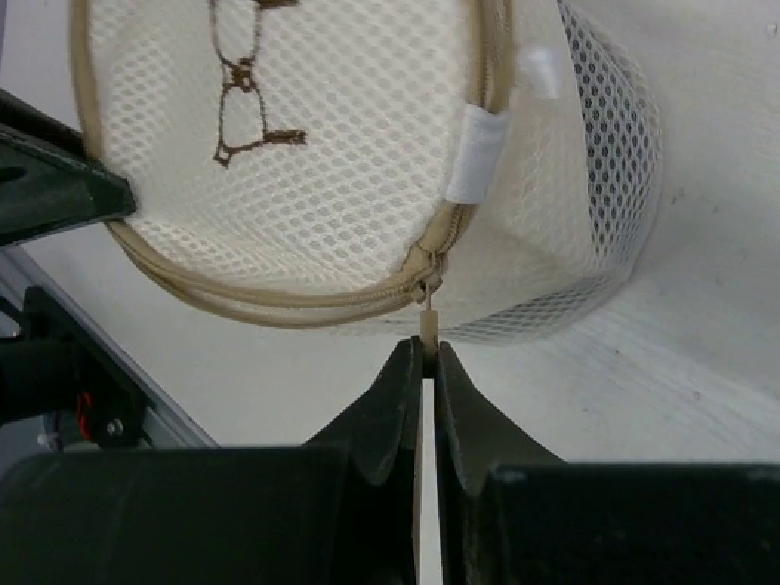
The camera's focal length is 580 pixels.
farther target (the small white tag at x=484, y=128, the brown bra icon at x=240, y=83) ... brown bra icon
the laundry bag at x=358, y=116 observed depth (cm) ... 14.2
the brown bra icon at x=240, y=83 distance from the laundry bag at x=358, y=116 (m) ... 0.041
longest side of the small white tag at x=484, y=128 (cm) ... 2.1
